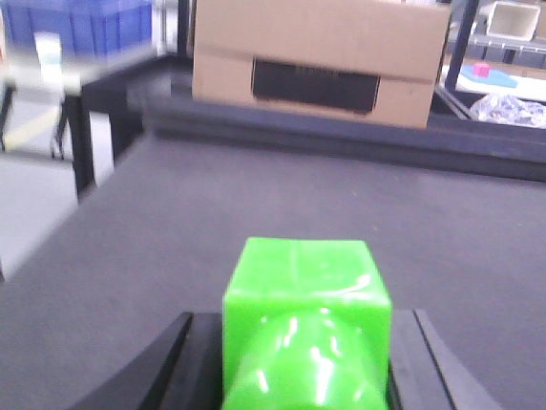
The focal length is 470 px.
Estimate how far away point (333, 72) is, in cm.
87.9
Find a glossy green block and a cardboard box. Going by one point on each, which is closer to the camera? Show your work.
Glossy green block: at (308, 308), depth ≈ 8.9 cm
Cardboard box: at (348, 59), depth ≈ 86.7 cm
Comparison: 8.9 < 86.7
Answer: glossy green block
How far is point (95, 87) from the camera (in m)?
1.247
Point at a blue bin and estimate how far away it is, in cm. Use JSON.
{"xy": [92, 28], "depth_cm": 135.8}
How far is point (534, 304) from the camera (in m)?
0.563
